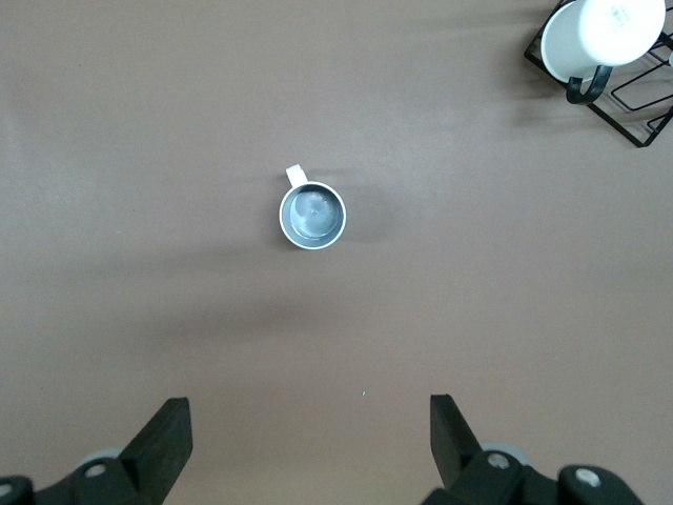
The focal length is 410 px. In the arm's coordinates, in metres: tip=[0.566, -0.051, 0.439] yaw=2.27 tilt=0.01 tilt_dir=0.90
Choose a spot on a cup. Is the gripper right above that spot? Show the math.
Cup: at (311, 207)
Going straight down, the gripper lands at: (328, 256)
Error right in the picture ≈ -0.022 m
Error up in the picture ≈ 0.072 m
Picture right, in the arm's axes = (cos(yaw), sin(yaw)) = (cos(2.27), sin(2.27)) = (-0.644, 0.765)
Picture up, in the arm's axes = (-sin(yaw), cos(yaw)) = (-0.765, -0.644)
Move = error right * picture right + error up * picture up = -0.022 * (-0.644, 0.765) + 0.072 * (-0.765, -0.644) = (-0.041, -0.063) m
Target = tip + move = (0.566, -0.051) + (-0.041, -0.063) = (0.525, -0.114) m
Distance to move = sqrt((-0.041)^2 + (-0.063)^2) = 0.075 m
Lined up (within 0.02 m)? 0.075 >= 0.02, so no
